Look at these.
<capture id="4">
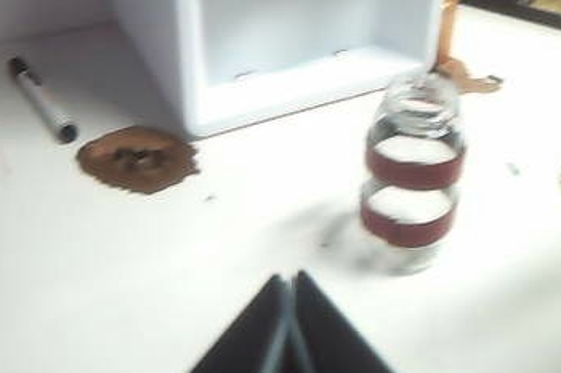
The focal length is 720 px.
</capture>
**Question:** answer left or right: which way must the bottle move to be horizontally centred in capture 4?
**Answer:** Left

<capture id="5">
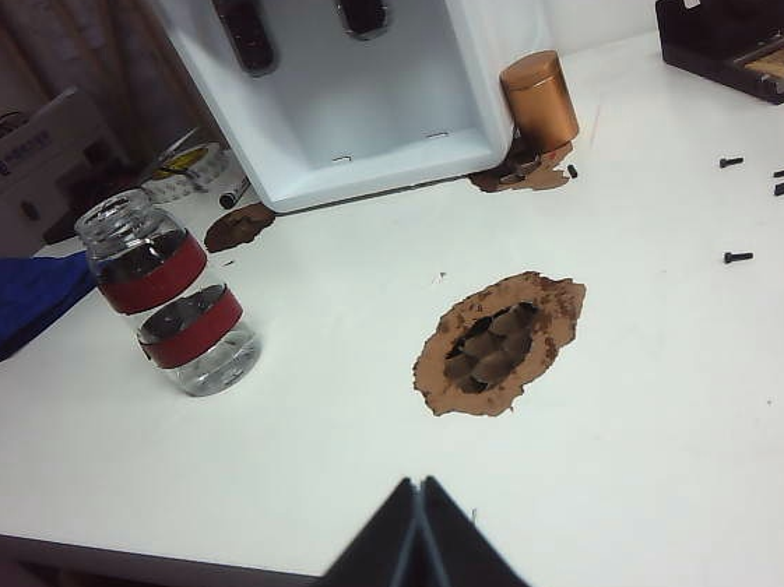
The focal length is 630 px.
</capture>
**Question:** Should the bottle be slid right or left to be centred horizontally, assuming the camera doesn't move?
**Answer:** Right

